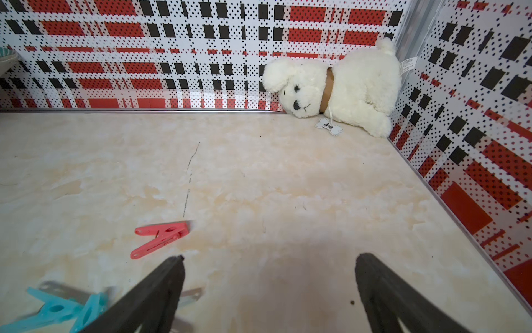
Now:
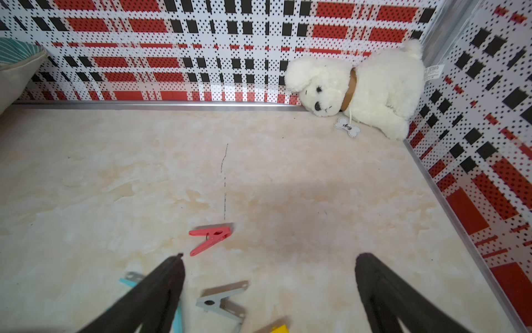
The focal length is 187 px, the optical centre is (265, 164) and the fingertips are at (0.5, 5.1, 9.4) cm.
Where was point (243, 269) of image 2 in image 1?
[197, 274]
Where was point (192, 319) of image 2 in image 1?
out of view
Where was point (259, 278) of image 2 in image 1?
[217, 284]
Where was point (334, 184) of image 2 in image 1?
[314, 178]
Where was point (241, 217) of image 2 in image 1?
[204, 214]
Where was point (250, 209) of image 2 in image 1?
[216, 205]
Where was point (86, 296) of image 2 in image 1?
out of view
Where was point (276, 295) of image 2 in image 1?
[236, 304]
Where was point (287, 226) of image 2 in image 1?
[258, 222]
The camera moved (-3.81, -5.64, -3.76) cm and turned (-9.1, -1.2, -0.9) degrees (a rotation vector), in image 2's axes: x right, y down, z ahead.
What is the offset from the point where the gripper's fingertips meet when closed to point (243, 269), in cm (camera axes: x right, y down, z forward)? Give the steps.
In image 1: (197, 274)
Lens distortion: small
Without the rotation = (197, 274) rotated by (9.1, 1.2, 0.9) degrees = (205, 236)
Shift in x = 205 - 243 = -38 px
Pixels from centre = 205 - 265 = -60 px
Depth = (focal length * move right - pixels from centre * move ahead) / shift = (187 * (-3.81) - (-60) * (-3.76)) / (-38) = (-712.47 - 225.6) / (-38) = -938.07 / (-38) = 24.7 cm
Right of the camera ~ -3.0 cm
Down from the camera ~ 12.9 cm
From the fingertips = (right, down, depth) - fingertips = (-3.0, 12.9, 24.7) - (0.5, 5.1, 9.4) = (-3.5, 7.8, 15.3) cm
Would closing now pinch that exact spot? no
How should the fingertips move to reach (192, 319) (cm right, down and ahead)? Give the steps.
In image 1: out of view, so can't triangulate
Depth ~ 21.2 cm
Right of the camera ~ -8.3 cm
Down from the camera ~ 16.4 cm
From the fingertips = (right, down, depth) - fingertips = (-8.3, 16.4, 21.2) - (0.5, 5.1, 9.4) = (-8.8, 11.3, 11.8) cm
Would closing now pinch that exact spot? no
